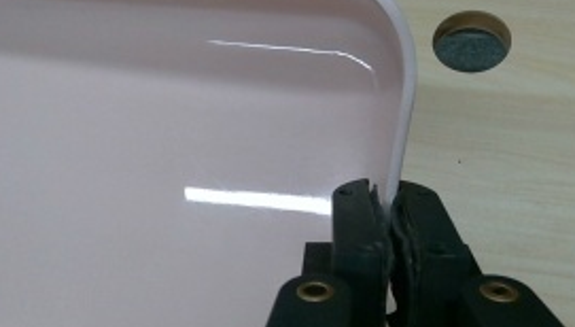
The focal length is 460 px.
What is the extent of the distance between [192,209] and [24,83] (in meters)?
0.10

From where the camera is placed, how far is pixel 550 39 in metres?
0.28

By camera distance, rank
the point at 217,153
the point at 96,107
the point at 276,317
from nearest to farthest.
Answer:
the point at 276,317 < the point at 217,153 < the point at 96,107

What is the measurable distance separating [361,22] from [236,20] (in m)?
0.05

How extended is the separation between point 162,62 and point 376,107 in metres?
0.09

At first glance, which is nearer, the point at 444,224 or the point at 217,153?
the point at 444,224

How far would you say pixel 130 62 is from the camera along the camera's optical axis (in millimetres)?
201

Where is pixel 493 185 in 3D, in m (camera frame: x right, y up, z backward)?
(0.117, -0.013, -0.250)

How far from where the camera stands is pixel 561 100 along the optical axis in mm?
258

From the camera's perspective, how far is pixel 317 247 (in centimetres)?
9.1

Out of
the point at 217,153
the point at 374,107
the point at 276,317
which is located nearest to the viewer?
the point at 276,317

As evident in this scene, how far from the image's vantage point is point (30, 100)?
21.9cm

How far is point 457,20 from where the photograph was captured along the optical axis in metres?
0.30

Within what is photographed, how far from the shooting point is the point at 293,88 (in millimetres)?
178

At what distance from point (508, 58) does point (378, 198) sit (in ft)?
0.73

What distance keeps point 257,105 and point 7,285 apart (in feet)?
0.45

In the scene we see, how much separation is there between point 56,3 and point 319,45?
0.366 ft

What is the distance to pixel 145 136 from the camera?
199 millimetres

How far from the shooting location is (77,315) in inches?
7.82

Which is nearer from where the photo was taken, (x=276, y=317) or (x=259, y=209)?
(x=276, y=317)

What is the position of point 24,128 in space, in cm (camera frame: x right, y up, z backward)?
(-11.5, 1.5, -21.9)

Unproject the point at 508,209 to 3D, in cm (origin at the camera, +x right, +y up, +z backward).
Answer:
(12.2, -2.5, -24.2)
